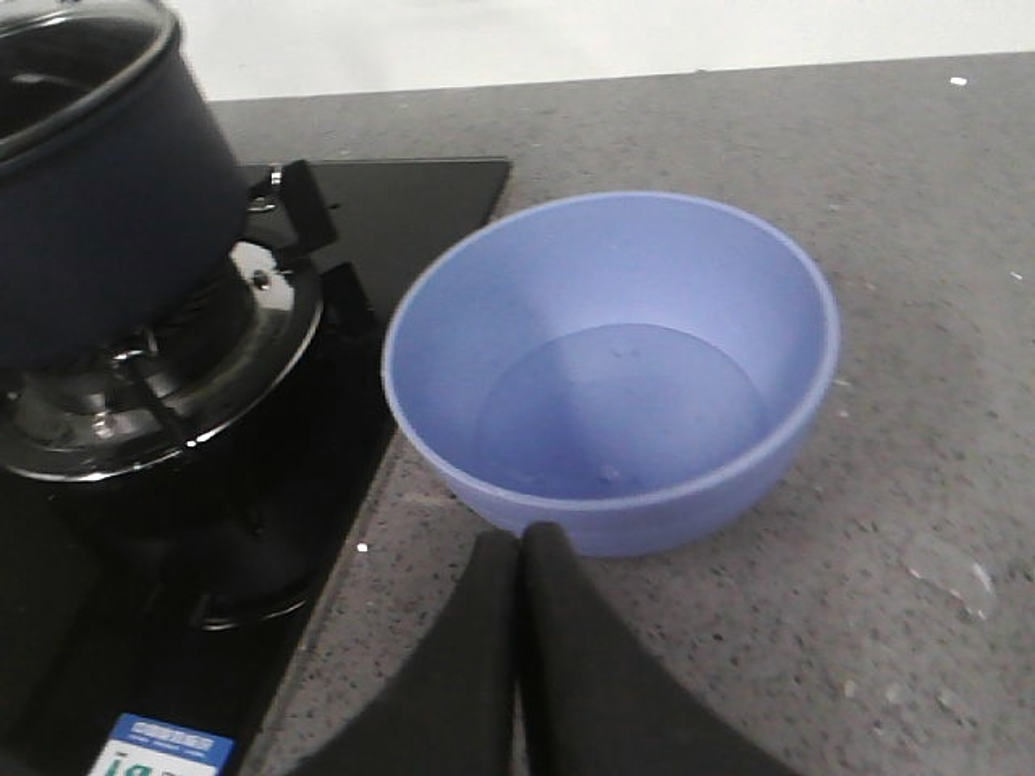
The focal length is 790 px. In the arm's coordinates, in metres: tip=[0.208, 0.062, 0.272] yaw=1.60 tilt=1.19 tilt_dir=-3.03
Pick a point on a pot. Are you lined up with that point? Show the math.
Pot: at (123, 189)
Spot straight below the gripper: below the picture
Offset right in the picture ≈ -0.147 m
Offset up in the picture ≈ 0.194 m
Picture right, in the arm's axes = (cos(yaw), sin(yaw)) = (cos(1.60), sin(1.60)) = (-0.029, 1.000)
Picture up, in the arm's axes = (-sin(yaw), cos(yaw)) = (-1.000, -0.029)
Move = offset right × picture right + offset up × picture up = -0.147 × (-0.029, 1.000) + 0.194 × (-1.000, -0.029) = (-0.190, -0.153) m
New position = tip + move = (0.208, 0.062) + (-0.190, -0.153) = (0.018, -0.091) m
Length of the move = √((-0.190)² + (-0.153)²) = 0.244 m
Lined up (within 0.02 m)? 0.244 ≥ 0.02, so no
